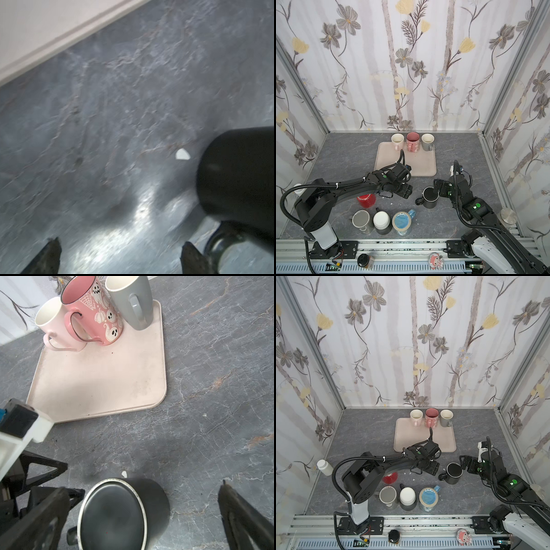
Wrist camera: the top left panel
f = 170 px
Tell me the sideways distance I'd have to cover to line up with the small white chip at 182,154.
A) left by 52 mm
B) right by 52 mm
B
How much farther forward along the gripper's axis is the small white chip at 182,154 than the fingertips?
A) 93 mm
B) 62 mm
B
